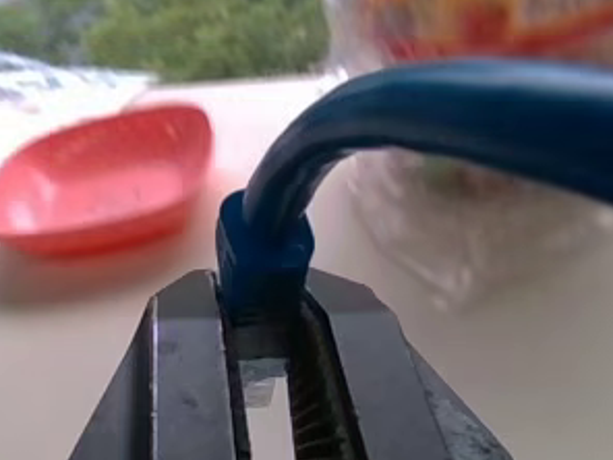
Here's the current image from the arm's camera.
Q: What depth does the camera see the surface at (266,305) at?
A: It's roughly 9 cm from the lens.
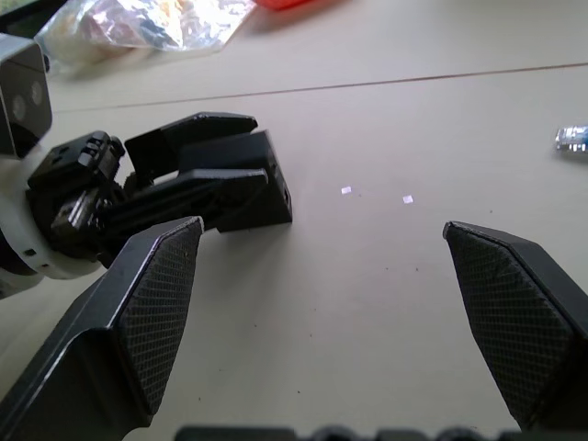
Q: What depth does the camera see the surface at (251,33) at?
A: It's roughly 41 cm from the lens.
